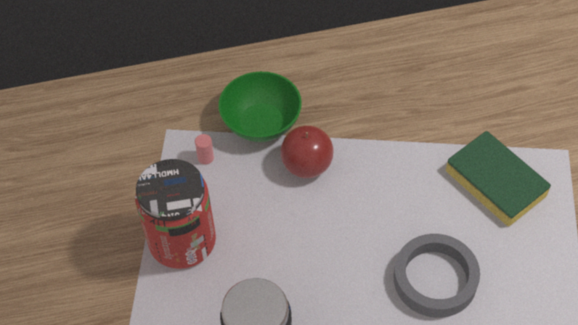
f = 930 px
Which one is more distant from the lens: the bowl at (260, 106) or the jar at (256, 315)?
the bowl
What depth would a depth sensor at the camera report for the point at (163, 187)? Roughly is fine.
106 cm
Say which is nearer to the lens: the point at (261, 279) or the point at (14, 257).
the point at (261, 279)
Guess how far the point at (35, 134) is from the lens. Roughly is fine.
126 cm
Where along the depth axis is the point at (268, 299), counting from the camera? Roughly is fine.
99 cm
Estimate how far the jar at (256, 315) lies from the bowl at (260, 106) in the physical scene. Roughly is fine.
38 cm
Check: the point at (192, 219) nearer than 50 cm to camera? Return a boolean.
false
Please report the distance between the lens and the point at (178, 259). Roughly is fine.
112 cm
